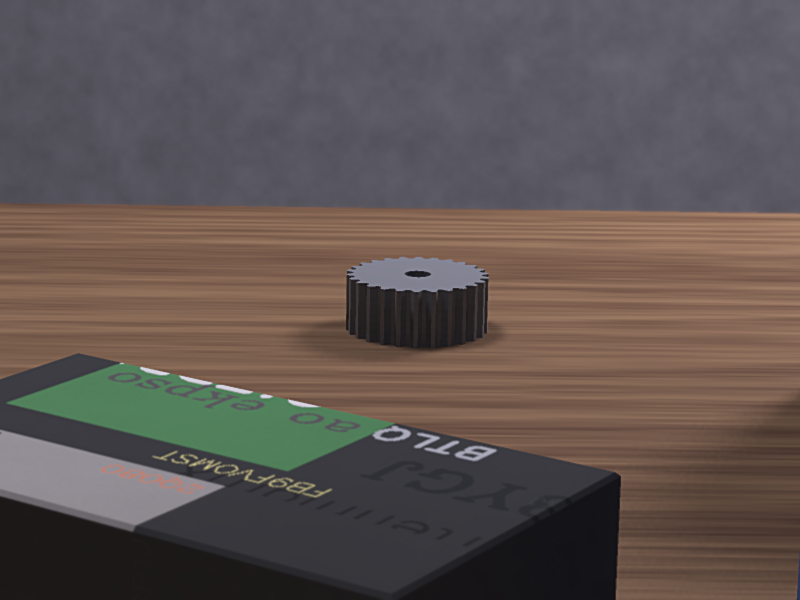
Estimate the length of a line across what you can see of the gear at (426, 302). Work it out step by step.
Actual size ≈ 4.5 cm
Endpoints: (346, 302), (487, 302)
Size in pixels = 487 - 346 = 141 px
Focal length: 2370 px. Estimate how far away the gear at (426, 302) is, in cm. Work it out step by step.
Depth = focal length · actual size / size in pixels = 2370 · 4.5 / 141 = 75.6 cm
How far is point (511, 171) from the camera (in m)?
3.609
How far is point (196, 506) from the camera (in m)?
0.375
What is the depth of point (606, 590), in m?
0.397
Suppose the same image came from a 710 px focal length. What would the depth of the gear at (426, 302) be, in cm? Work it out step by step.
Depth = focal length · actual size / size in pixels = 710 · 4.5 / 141 = 22.7 cm
